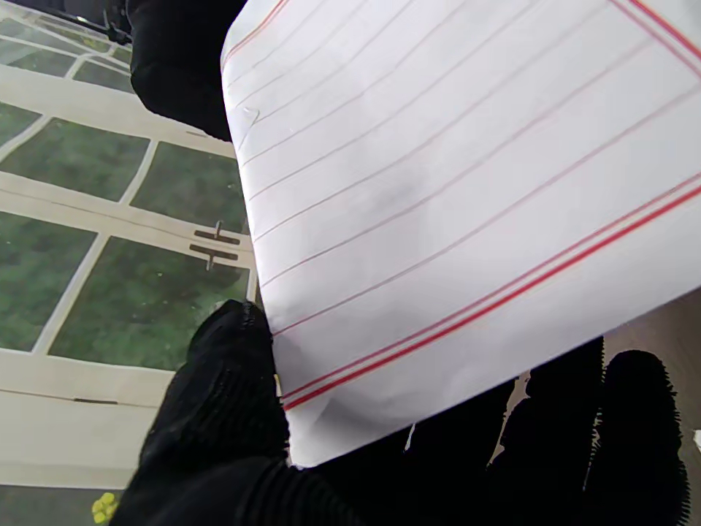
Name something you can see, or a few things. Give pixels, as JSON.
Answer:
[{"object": "document", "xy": [482, 190]}]

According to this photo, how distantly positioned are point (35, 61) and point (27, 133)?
244 millimetres

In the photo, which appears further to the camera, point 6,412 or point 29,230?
point 29,230

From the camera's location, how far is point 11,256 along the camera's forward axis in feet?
1.697

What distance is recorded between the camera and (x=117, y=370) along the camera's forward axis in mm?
468

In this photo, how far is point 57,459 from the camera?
0.393 meters

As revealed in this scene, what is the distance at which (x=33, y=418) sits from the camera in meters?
0.407

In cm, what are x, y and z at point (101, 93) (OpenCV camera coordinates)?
(-47.4, -32.3, 81.9)

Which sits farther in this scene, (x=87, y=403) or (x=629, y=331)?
(x=87, y=403)

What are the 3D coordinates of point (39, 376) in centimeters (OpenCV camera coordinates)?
(-32.1, 11.9, 43.6)

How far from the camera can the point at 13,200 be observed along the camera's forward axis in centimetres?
57.6

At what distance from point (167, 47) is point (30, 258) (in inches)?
17.45

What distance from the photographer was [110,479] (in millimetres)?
397

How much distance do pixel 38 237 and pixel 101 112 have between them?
1.115ft

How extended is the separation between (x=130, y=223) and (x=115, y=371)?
242mm

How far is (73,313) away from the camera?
1.617 feet

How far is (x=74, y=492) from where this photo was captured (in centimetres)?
38.0

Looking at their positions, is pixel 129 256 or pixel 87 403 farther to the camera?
pixel 129 256
